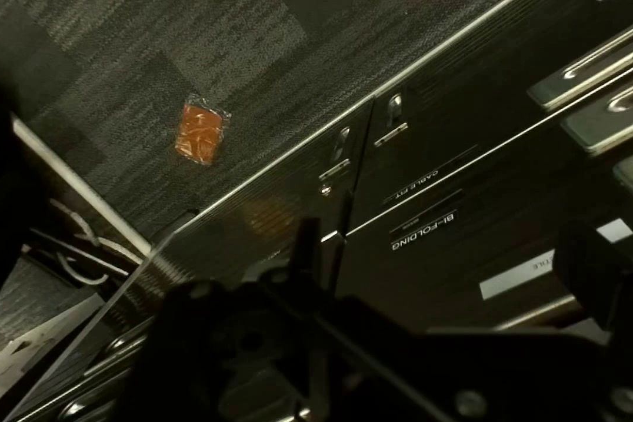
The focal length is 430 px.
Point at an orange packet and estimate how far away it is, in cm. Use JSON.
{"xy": [200, 132], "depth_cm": 112.9}
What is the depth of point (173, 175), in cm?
119.3
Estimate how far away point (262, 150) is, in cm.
113.6
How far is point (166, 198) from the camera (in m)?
1.229
